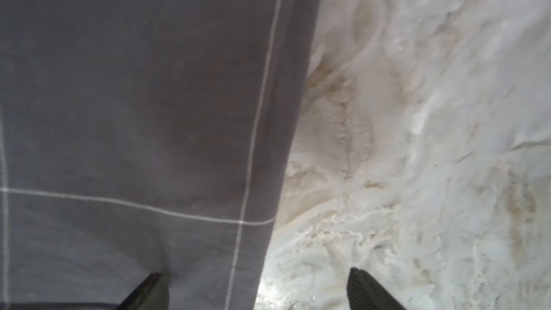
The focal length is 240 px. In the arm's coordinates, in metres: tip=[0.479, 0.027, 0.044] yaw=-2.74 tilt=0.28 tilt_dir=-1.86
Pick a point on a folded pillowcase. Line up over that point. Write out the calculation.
Folded pillowcase: pixel (126, 94)
Where the gripper would land: (253, 252)
Gap right in the picture ≈ -0.046 m
Gap up in the picture ≈ 0.068 m
Picture right, in the arm's axes = (cos(yaw), sin(yaw)) = (cos(-2.74), sin(-2.74)) = (-0.920, -0.391)
Picture up, in the arm's axes = (-sin(yaw), cos(yaw)) = (0.391, -0.920)
Move = gap right * picture right + gap up * picture up = -0.046 * (-0.920, -0.391) + 0.068 * (0.391, -0.920) = (0.069, -0.045) m
New position = tip + move = (0.479, 0.027) + (0.069, -0.045) = (0.548, -0.018) m
Length of the move = sqrt(0.069^2 + (-0.045)^2) = 0.082 m
Lined up already (within 0.02 m)? 0.082 >= 0.02, so no
